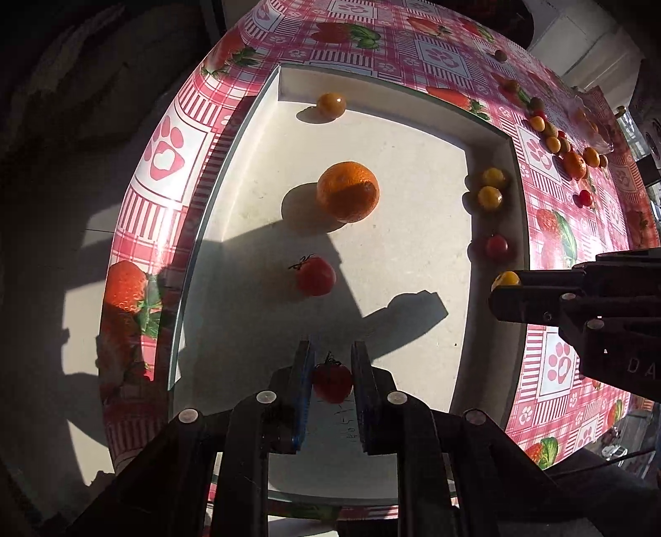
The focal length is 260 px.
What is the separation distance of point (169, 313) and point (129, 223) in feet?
0.209

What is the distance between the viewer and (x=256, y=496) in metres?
0.038

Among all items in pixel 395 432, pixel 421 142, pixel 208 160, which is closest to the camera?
pixel 395 432

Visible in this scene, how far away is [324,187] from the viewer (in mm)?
143

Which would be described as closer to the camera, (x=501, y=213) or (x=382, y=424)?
(x=382, y=424)

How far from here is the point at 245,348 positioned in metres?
0.146

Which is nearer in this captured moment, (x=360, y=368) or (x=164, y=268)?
(x=360, y=368)

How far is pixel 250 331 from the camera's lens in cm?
14.8

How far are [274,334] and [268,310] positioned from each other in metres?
0.015

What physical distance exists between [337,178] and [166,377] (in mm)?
167

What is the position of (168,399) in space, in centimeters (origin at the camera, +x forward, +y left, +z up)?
(10.7, 9.1, -7.1)

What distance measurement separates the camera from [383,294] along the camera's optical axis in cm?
16.0

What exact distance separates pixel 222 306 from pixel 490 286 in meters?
0.193

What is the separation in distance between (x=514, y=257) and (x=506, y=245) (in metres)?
0.012

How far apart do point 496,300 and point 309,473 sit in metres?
0.156

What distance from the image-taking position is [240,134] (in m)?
0.141

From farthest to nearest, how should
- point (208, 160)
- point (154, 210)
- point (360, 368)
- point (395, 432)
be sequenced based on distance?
point (208, 160), point (154, 210), point (360, 368), point (395, 432)

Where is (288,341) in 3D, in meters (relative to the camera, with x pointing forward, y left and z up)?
(0.149, 0.025, -0.044)

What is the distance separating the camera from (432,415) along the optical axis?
0.214 ft

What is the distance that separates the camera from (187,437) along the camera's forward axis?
54 millimetres

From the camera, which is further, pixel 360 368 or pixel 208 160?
pixel 208 160

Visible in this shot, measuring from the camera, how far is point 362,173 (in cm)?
14.0

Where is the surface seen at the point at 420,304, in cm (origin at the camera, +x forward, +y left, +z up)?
(16.1, -6.0, -2.3)
